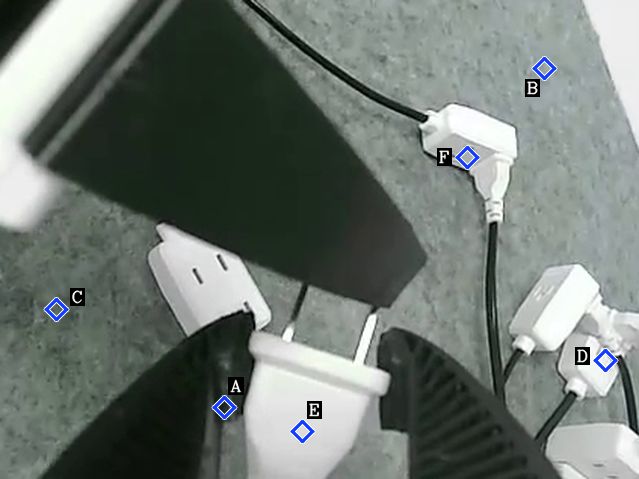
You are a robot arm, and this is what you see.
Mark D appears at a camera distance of 15.2 inches.
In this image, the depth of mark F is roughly 15.0 inches.
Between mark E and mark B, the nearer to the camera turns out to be mark E.
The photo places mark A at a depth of 4.5 inches.
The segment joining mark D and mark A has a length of 12.9 inches.
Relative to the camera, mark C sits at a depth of 10.5 inches.
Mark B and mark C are 14.2 inches apart.
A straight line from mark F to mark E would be 11.3 inches long.
